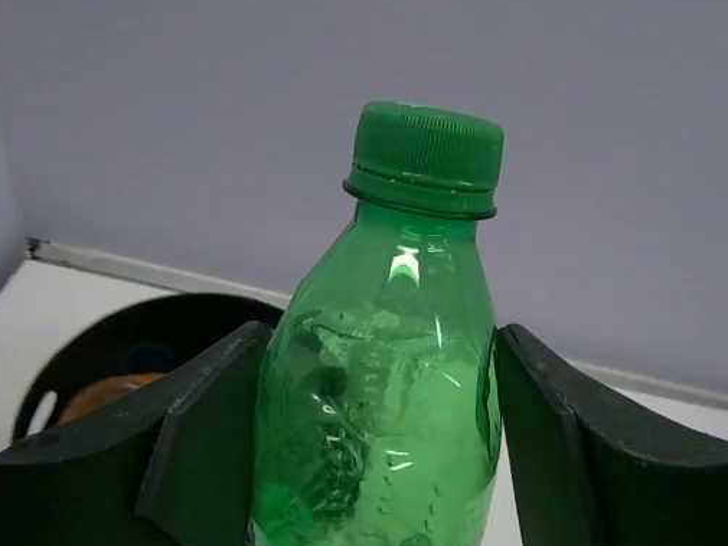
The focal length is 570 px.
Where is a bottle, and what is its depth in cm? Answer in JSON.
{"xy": [378, 417], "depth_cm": 11.1}
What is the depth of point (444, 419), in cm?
11.6
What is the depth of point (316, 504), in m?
0.114
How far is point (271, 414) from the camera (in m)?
0.120
